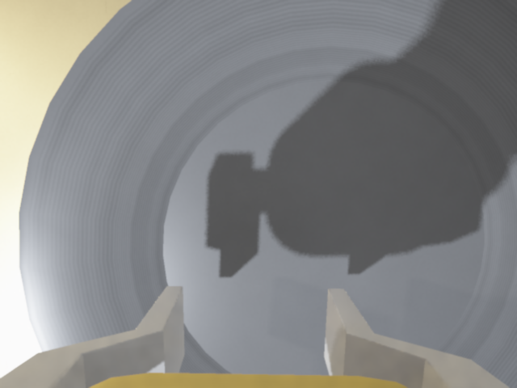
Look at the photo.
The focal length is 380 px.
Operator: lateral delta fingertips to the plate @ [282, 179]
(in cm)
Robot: 1.0 cm right, roughly.
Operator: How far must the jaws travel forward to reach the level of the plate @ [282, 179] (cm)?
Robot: 3.7 cm.
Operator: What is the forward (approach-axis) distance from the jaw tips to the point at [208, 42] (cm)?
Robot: Approximately 3.2 cm.
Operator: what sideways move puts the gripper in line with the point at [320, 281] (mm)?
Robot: Looks like 26 mm right.
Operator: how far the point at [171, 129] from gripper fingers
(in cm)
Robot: Around 7.3 cm, I'd say.
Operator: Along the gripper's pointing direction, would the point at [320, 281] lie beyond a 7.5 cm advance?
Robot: Nope.
